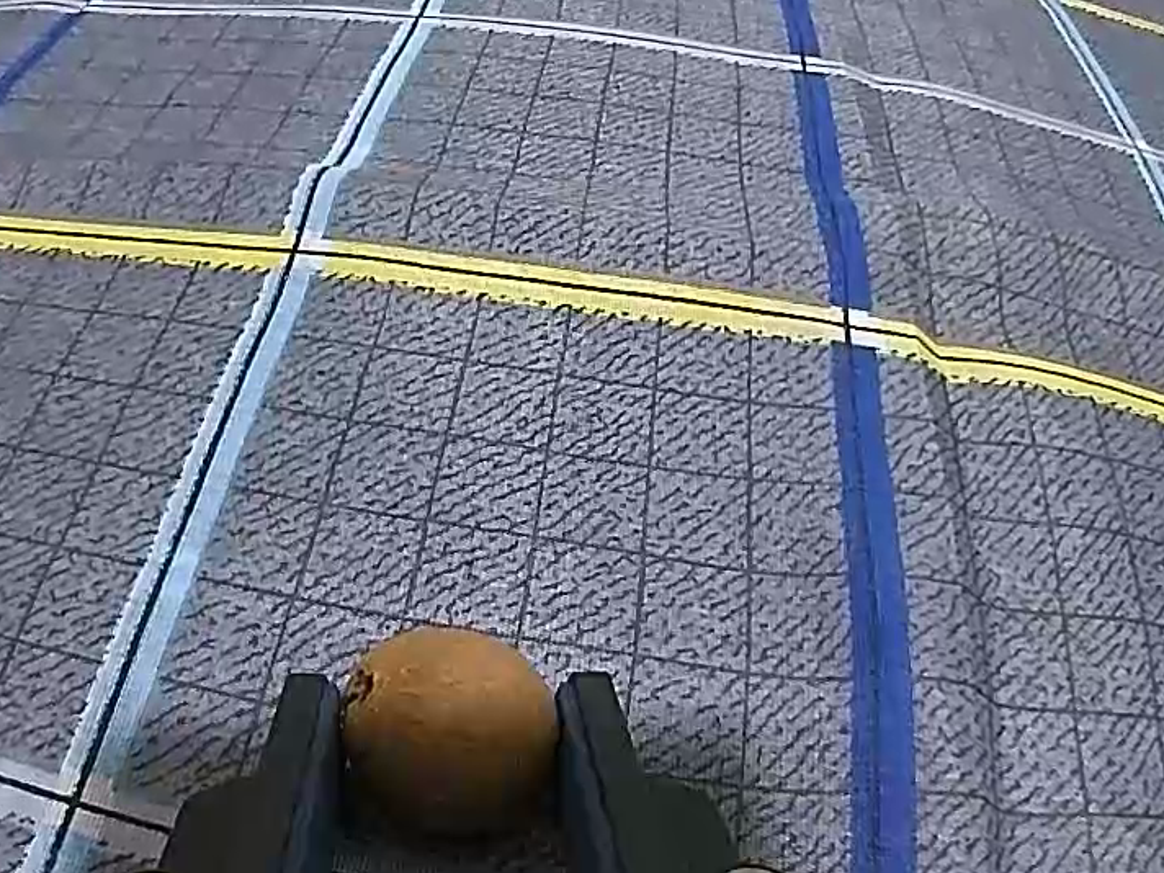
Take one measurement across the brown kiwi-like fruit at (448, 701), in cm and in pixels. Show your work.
Actual span ≈ 2.5 cm
Edges: (448, 626), (448, 836)
Apparent span = 836 - 626 = 210 px
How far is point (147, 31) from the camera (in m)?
0.25
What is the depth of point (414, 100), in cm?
22.5
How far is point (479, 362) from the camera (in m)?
0.17
